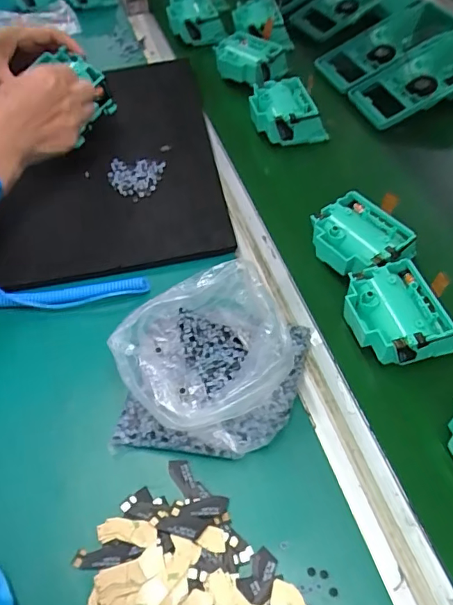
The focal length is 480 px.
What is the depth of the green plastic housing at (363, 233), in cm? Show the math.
Endpoints: (312, 234), (416, 235)
Real span ≈ 9.2 cm
Span in pixels = √((416 − 312)² + (235 − 234)²) = 104 px
Distance from the camera = focal length × real span ÷ span in pixels = 480 × 9.2 ÷ 104 = 42.5 cm
